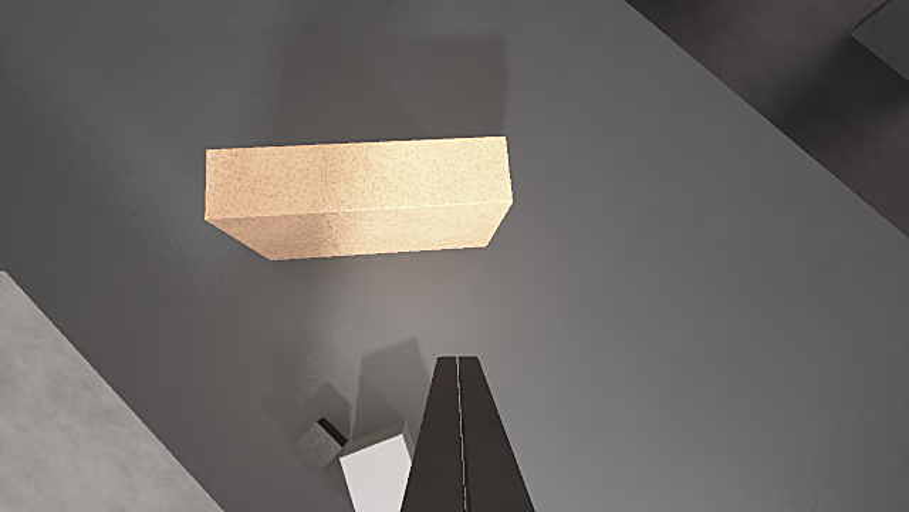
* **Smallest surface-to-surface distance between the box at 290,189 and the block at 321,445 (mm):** 157
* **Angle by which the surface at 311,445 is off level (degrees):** 0
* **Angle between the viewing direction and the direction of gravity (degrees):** 13
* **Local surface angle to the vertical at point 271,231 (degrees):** 0
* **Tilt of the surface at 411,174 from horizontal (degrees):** 0
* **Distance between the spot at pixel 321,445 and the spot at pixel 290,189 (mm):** 228
